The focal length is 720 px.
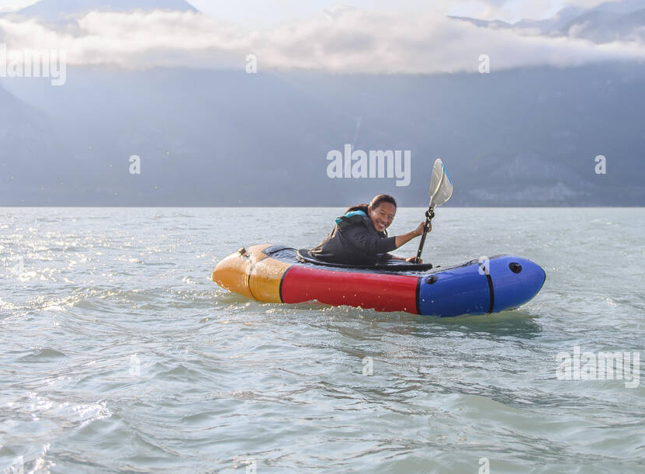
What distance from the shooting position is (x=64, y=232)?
3931cm

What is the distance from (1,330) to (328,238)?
5.04 m

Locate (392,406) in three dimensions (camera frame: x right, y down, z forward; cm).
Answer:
(63, 151, 647)

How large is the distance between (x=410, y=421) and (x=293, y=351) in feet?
9.87

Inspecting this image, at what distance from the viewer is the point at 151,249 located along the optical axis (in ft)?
84.8

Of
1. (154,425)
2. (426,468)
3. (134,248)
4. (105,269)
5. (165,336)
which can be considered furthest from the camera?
(134,248)

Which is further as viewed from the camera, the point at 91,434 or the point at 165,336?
the point at 165,336

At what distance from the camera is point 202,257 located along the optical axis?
22.3 metres

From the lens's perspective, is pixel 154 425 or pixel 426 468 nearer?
pixel 426 468

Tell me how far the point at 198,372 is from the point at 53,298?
650 centimetres

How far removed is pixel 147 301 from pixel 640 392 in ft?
28.9

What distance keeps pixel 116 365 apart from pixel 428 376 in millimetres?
3417

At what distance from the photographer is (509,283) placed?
10616 mm

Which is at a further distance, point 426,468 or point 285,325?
point 285,325

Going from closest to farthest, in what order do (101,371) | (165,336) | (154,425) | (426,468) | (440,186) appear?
(426,468) → (154,425) → (101,371) → (165,336) → (440,186)

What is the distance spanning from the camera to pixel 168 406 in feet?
21.4

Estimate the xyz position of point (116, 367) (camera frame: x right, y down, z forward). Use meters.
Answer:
(-2.23, 1.41, 8.06)

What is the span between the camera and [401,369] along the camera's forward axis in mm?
7929

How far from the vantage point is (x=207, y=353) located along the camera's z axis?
879 centimetres

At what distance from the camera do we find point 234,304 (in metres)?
12.6

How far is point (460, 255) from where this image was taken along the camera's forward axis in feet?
80.5

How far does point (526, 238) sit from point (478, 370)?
28.1 metres

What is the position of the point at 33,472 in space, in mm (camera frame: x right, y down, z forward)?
(-1881, 1539, 4921)
